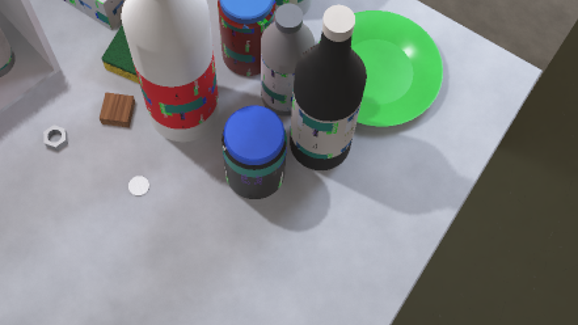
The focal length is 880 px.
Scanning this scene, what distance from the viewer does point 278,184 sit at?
1.044m

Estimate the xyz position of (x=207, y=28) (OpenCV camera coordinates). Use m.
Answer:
(-0.082, -0.137, 0.889)

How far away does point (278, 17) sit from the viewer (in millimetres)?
929

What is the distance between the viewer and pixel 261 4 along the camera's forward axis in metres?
0.991

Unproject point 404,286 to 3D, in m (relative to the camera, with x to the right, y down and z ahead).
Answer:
(0.134, 0.144, 1.028)

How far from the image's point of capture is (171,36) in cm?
85.7

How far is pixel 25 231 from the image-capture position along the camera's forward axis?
1.040 metres

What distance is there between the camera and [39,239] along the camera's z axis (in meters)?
1.037

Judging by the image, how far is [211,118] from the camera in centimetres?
106.7

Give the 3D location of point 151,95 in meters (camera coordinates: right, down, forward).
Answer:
(-0.153, -0.075, 0.977)

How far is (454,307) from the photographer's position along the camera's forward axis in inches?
75.53

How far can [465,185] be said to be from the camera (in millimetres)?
1074
